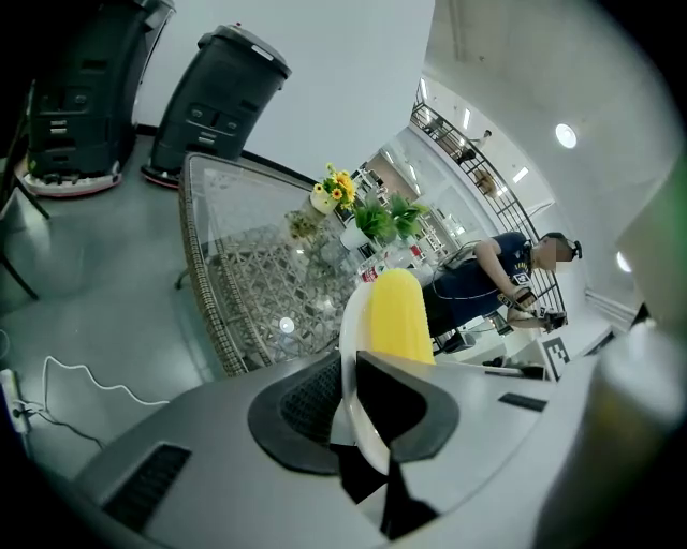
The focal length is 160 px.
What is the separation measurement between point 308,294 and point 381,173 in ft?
17.42

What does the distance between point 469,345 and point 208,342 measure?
247.3 cm

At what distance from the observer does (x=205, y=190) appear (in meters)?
0.26

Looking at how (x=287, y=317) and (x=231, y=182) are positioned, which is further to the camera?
(x=231, y=182)

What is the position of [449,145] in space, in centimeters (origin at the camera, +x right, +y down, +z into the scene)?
(298.2, -372.5, 349.9)

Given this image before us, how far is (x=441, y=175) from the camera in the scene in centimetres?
365.7

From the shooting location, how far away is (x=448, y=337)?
79.12 inches

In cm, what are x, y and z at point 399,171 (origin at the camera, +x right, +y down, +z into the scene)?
(158.5, -305.0, 423.6)

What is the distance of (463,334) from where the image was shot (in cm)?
178.8

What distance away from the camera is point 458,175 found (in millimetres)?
3421

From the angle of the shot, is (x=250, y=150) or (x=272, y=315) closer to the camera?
(x=272, y=315)

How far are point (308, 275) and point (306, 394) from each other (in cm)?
34.3

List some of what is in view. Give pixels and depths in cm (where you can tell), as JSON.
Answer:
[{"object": "corn cob", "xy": [397, 316]}, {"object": "counter", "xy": [231, 240], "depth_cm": 27.1}]

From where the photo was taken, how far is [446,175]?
141.37 inches

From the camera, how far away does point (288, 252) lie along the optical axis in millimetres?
383

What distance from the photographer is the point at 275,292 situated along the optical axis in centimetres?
29.8

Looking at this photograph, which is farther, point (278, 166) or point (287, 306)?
point (278, 166)

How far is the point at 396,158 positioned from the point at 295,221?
525.1cm
